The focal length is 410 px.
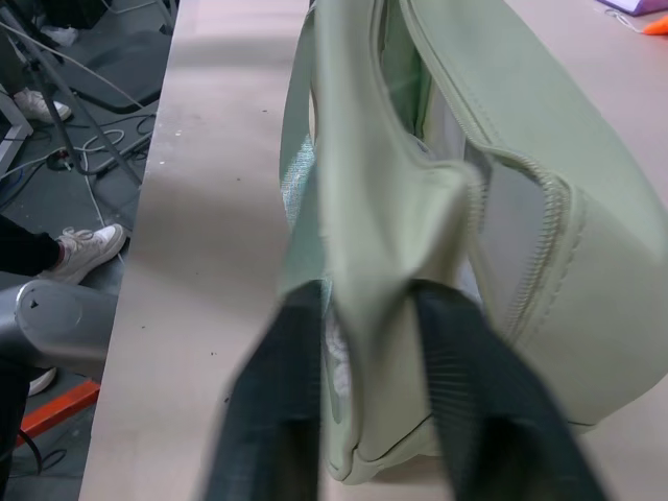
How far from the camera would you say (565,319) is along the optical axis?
9.0 cm

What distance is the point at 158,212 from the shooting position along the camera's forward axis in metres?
0.310

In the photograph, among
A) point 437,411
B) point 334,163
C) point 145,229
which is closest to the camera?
point 437,411

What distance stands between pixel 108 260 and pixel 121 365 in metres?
1.135

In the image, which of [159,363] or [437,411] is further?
[159,363]

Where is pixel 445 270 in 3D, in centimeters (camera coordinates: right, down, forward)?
(2.6, 0.4, 9.3)

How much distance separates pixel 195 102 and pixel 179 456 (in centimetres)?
32.0

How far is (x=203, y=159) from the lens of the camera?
13.76 inches

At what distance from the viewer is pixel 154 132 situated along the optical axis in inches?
14.55

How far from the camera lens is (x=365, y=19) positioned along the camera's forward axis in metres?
0.126

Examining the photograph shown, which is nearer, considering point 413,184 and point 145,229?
point 413,184

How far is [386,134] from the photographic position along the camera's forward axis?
10.7 centimetres

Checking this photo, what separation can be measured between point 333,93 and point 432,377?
72 millimetres

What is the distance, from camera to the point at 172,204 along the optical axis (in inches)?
12.43

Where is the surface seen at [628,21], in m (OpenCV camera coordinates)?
(0.372, -0.287, 0.512)

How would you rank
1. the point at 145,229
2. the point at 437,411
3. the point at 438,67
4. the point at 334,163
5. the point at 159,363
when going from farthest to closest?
the point at 145,229 → the point at 159,363 → the point at 438,67 → the point at 334,163 → the point at 437,411

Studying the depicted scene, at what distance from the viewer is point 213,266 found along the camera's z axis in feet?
0.918

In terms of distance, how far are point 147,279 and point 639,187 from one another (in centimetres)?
26.4

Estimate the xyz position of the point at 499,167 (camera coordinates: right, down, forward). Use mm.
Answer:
(40, -20, 99)

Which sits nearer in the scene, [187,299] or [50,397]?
[187,299]

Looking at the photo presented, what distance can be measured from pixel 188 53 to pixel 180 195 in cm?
23.2

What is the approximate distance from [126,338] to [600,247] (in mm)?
245

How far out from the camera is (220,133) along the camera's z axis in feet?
1.219
